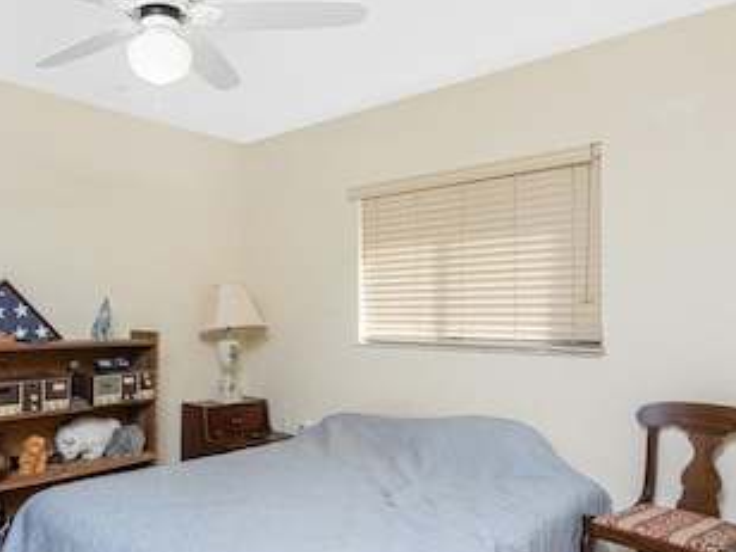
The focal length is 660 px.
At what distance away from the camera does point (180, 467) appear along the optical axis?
9.30ft

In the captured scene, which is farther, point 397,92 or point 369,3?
point 397,92

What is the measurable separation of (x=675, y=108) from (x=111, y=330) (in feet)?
9.82

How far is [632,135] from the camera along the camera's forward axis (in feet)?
10.2

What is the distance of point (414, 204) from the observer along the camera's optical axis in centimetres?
378

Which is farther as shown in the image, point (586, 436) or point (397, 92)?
point (397, 92)

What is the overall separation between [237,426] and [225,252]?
4.00ft

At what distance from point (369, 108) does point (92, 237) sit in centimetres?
180

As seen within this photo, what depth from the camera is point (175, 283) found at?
13.5ft

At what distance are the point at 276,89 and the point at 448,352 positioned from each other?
5.52ft

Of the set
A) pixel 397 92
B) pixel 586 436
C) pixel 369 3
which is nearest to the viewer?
pixel 369 3

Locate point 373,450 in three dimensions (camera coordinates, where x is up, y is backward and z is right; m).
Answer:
(-0.86, -3.28, 0.00)

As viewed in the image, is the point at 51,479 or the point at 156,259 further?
the point at 156,259

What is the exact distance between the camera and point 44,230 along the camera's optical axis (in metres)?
3.39

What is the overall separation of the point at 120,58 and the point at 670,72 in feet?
7.94

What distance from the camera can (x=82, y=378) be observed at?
3.38 metres

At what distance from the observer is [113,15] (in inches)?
100

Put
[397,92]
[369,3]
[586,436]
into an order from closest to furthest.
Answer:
[369,3], [586,436], [397,92]

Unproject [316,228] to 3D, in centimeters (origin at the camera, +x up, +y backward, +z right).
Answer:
(30, -418, -36)

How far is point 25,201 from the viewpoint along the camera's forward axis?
10.8ft

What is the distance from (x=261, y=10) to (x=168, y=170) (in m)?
2.46

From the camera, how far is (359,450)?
10.8 ft

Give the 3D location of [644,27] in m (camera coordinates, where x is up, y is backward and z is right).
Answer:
(1.05, -3.10, 1.12)
